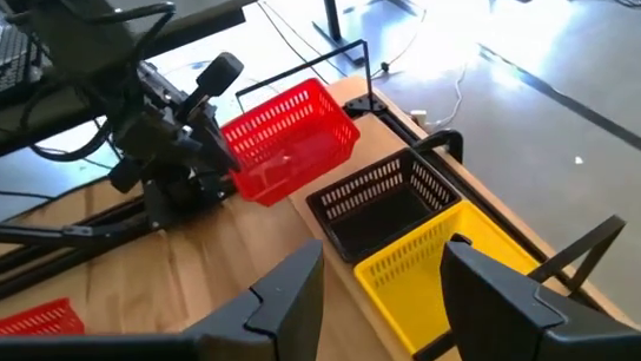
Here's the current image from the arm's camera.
is the spot at (561, 79) nearer to camera compared to the spot at (448, 13)
(yes/no) -> Yes.
Give me the range from the camera to the spot at (421, 122). [feet] -> The camera sees the spot at (421, 122) at a depth of 6.6 ft.
Could you work out the distance between the spot at (561, 79) and the spot at (448, 13) (feet)? -> As the crow flies, the spot at (561, 79) to the spot at (448, 13) is 3.7 ft.
What's the z-distance of the spot at (59, 205) from the camera (feet)? -> In camera coordinates, the spot at (59, 205) has a depth of 2.4 ft.
Do you think the spot at (107, 149) or the spot at (103, 15) is closer to the camera? -> When the spot at (107, 149) and the spot at (103, 15) are compared by distance to the camera, the closer is the spot at (103, 15).
Guess how far the spot at (586, 74) is from the lens. [feet] -> The distance between the lens and the spot at (586, 74) is 6.7 ft.
